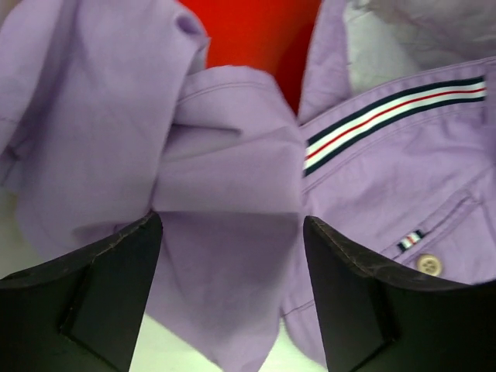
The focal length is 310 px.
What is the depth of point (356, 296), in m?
0.08
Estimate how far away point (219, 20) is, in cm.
25.4
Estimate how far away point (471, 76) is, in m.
0.17
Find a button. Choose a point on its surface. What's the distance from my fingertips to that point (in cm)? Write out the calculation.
Where the fingertips would meet: pixel (231, 223), depth: about 14.9 cm
Button: pixel (429, 265), depth: about 19.8 cm
Ahead = object depth - fingertip depth = 19.8 - 14.9 = 4.9 cm
Right of the fingertips: about 12.8 cm
Down from the fingertips: about 3.3 cm
Straight-line distance = sqrt(ahead^2 + right^2 + down^2) = sqrt(4.9^2 + 12.8^2 + 3.3^2) = 14.1 cm
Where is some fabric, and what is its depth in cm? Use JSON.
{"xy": [119, 128], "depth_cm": 14.0}
